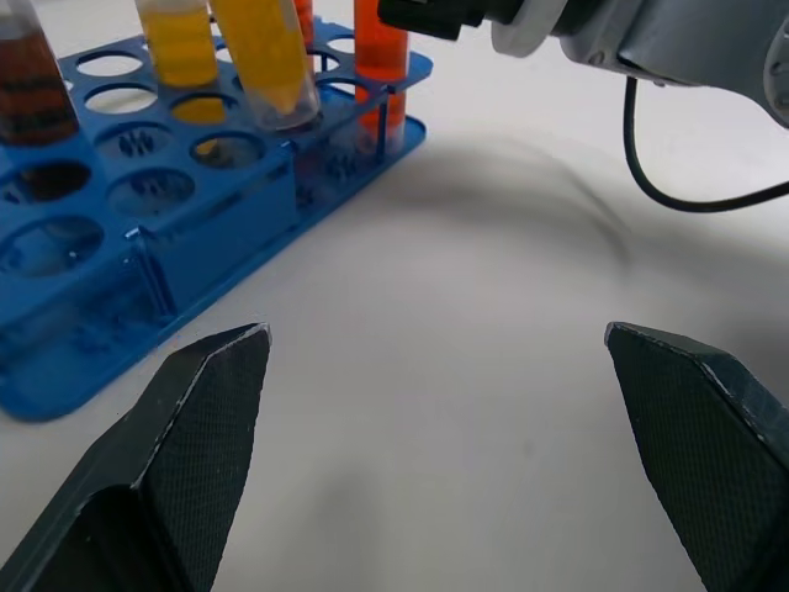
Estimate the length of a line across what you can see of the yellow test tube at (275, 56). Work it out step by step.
Real span ≈ 2.7 cm
Edge pixels: (237, 69), (304, 47)
Span in pixels = √((304 - 237)² + (69 - 47)²) = 71 px
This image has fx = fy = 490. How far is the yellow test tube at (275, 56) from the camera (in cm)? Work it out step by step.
Depth = focal length × real span / span in pixels = 490 × 2.7 / 71 = 18.6 cm
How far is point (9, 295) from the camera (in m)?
0.139
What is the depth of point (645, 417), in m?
0.088
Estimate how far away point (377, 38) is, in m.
0.230
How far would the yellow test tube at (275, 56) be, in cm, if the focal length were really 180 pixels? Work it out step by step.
Depth = focal length × real span / span in pixels = 180 × 2.7 / 71 = 6.8 cm
